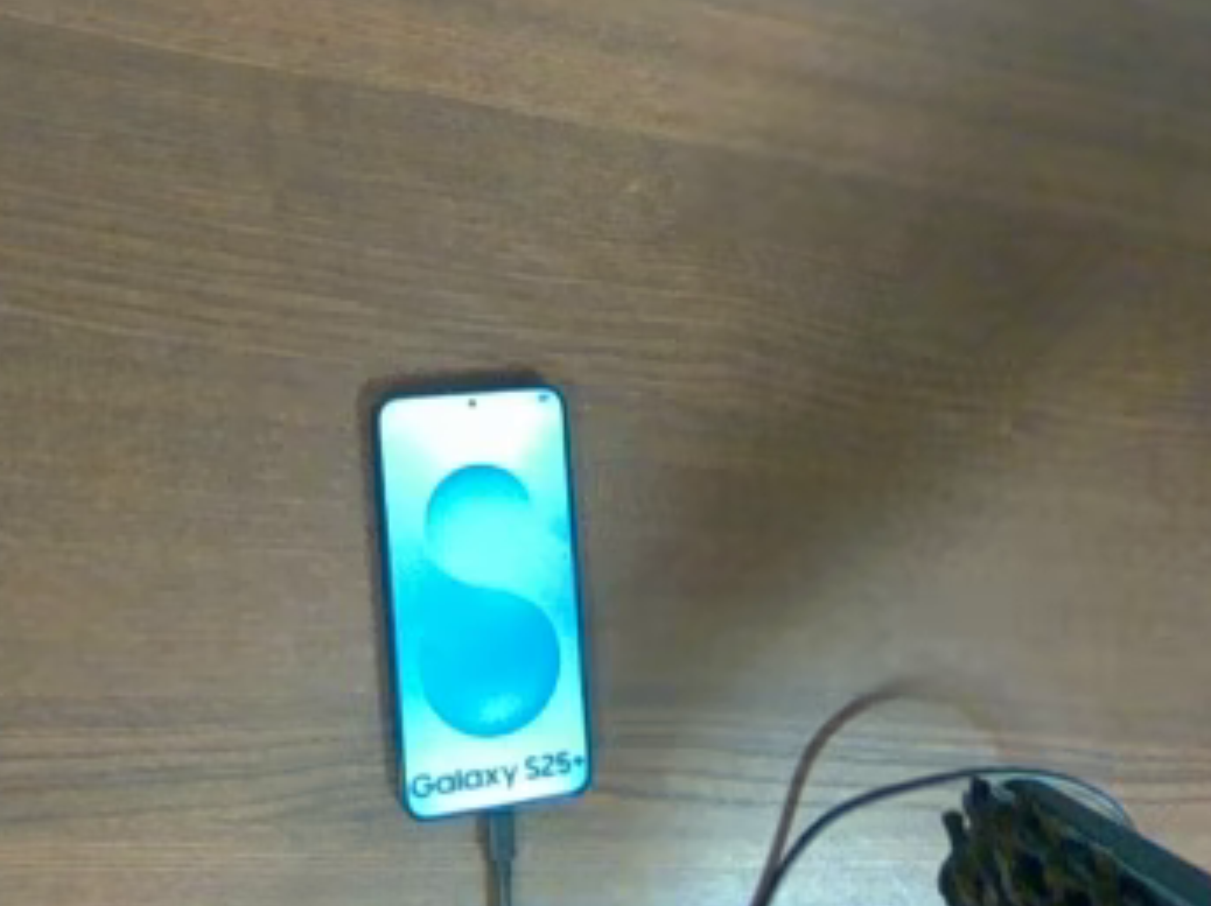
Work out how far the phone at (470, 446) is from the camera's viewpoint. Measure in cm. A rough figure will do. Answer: 43 cm
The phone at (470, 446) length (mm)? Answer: 159 mm
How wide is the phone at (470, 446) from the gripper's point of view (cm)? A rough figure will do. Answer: 7 cm
